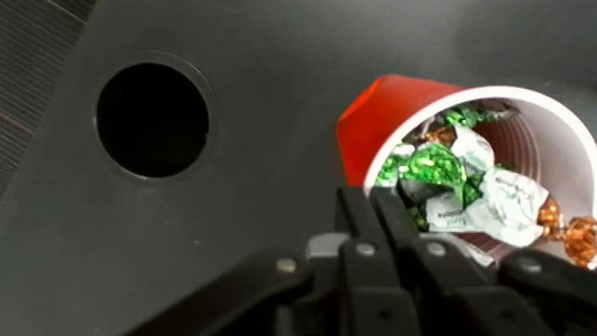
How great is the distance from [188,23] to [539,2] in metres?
0.21

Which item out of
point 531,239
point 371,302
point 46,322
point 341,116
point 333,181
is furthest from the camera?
point 46,322

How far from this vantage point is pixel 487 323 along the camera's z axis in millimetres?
97

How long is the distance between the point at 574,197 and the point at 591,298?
0.311 ft

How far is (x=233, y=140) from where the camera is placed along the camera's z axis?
365 millimetres

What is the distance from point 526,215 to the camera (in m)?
0.20

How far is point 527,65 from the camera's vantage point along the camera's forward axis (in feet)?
1.14

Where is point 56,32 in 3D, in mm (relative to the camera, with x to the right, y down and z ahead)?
(-469, -263, 1076)

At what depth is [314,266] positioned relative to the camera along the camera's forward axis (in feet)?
0.43

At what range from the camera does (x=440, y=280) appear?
0.390 feet

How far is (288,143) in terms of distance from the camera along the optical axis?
1.197 ft

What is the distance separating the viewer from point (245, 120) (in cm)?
36.1

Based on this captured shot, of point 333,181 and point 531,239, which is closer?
point 531,239

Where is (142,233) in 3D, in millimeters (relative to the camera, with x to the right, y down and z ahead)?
(-107, 45, 385)

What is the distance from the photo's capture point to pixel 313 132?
363 millimetres

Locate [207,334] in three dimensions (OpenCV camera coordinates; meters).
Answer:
(-0.016, 0.029, 0.098)

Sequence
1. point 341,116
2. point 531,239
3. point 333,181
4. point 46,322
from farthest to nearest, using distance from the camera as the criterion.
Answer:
point 46,322 > point 333,181 > point 341,116 > point 531,239

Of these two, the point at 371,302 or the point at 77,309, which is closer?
the point at 371,302

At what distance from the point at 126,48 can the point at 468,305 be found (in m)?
0.30

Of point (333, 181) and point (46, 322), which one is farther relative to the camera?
point (46, 322)

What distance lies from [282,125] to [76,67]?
5.35 inches

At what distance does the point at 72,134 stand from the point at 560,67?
1.003 ft

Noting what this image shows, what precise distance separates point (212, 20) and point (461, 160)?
0.644ft
